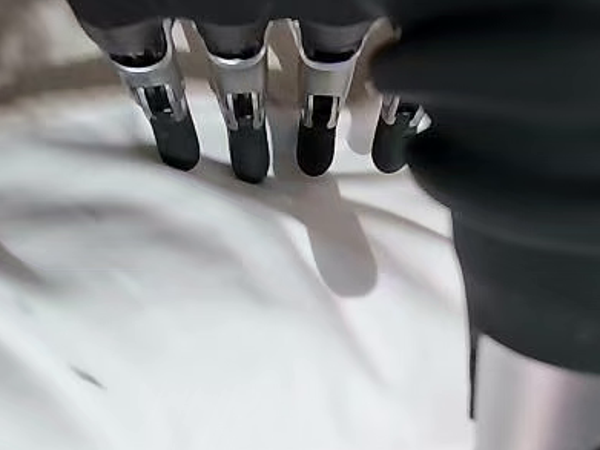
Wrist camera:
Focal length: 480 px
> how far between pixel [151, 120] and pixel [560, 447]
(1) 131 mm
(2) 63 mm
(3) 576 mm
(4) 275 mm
1
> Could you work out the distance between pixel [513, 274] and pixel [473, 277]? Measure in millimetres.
7 mm
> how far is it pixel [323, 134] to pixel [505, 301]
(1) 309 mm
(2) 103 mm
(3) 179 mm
2
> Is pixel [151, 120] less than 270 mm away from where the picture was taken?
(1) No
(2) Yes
2
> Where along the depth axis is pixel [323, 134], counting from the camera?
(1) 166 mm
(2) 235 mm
1
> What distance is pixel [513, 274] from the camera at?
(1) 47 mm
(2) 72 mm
2
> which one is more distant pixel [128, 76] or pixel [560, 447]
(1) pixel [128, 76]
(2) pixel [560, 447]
1
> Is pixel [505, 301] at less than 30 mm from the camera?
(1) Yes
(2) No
2
